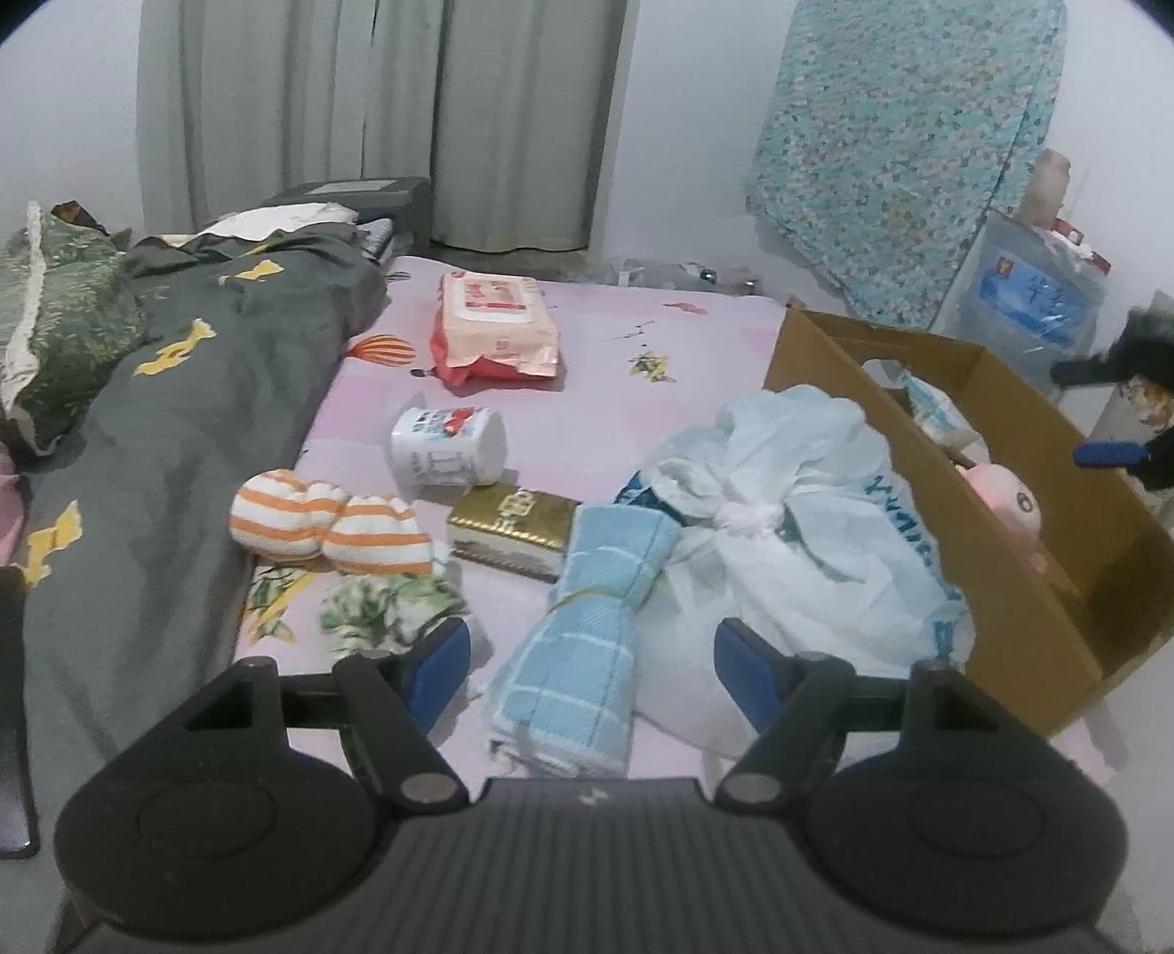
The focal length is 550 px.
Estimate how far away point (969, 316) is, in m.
0.79
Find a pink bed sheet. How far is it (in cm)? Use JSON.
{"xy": [602, 368], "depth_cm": 54.2}
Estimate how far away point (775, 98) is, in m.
1.60
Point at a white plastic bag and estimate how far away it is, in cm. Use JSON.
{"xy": [800, 529], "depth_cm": 25.0}
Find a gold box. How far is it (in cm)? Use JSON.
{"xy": [514, 525], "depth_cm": 31.8}
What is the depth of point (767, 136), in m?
1.70
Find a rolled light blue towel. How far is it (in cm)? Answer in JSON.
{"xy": [588, 646], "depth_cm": 23.9}
